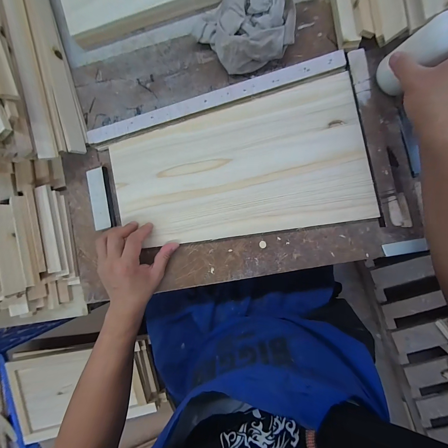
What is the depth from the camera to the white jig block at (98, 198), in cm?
39.2
